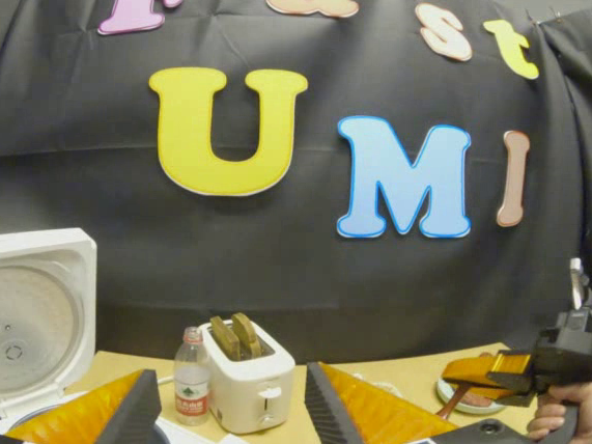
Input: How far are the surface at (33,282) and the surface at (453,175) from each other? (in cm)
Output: 93.3 cm
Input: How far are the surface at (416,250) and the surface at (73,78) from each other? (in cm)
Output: 100.8 cm
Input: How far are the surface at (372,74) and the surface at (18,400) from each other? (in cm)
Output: 101.6 cm
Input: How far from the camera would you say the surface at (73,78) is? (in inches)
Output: 23.9 in
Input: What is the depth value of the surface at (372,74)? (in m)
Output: 0.756 m
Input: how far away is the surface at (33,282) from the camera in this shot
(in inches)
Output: 10.6 in
